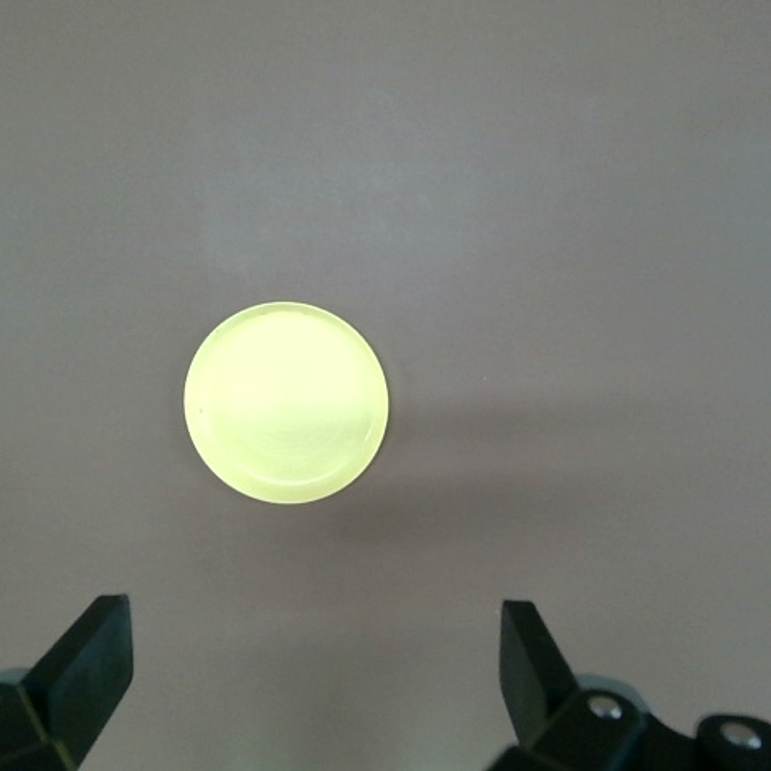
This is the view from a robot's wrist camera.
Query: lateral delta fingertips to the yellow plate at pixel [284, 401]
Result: Left by 5.7 centimetres.
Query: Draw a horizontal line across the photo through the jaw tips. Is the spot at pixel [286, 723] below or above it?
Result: Below.
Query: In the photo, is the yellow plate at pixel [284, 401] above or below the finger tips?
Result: Above.
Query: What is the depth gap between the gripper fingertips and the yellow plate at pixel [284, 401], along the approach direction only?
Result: 42.0 centimetres.
